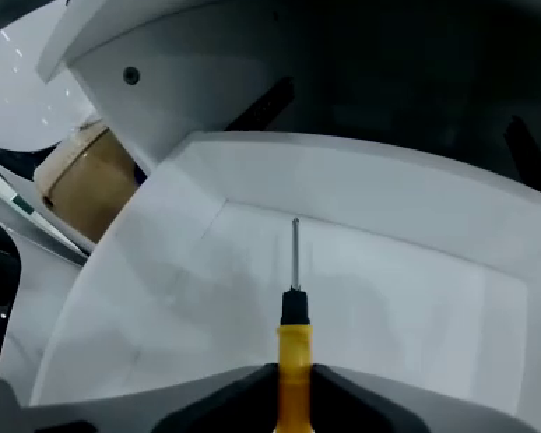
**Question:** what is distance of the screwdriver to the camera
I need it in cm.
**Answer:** 8.3 centimetres.

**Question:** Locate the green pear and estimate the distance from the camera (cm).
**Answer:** Can't see any green pear.

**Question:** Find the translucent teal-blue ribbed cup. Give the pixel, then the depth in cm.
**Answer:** Not in this picture.

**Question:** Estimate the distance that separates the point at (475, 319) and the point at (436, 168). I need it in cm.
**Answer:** 12.0 centimetres.

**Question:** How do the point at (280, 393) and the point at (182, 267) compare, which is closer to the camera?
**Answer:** The point at (280, 393).

